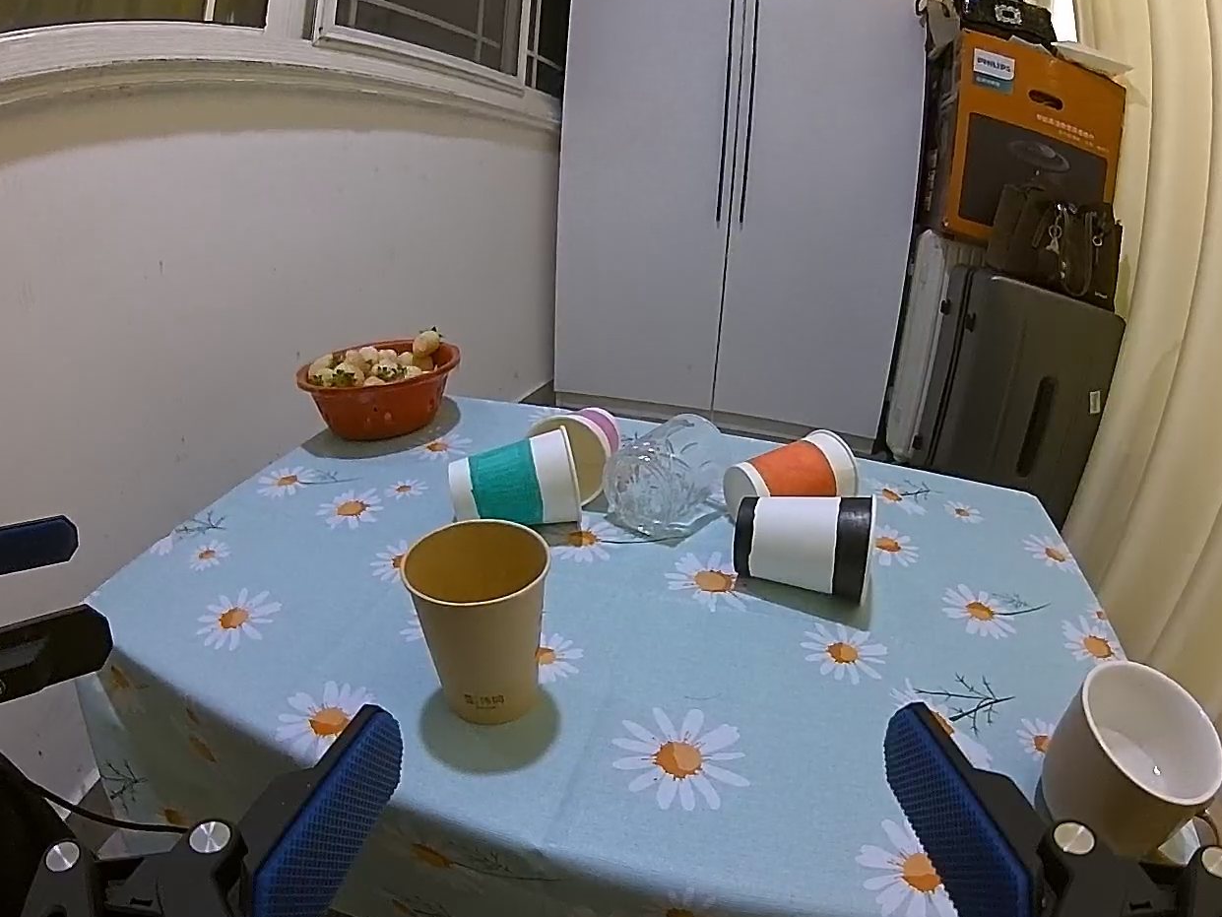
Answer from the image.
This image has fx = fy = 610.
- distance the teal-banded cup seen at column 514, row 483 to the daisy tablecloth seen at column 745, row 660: 20.1 cm
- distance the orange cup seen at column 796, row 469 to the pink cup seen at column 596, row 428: 15.9 cm
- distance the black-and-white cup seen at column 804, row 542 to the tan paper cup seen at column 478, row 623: 21.7 cm
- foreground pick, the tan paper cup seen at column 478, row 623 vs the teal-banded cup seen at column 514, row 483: The tan paper cup
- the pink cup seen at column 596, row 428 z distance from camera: 47.2 cm
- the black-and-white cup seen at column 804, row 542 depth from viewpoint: 37.5 cm
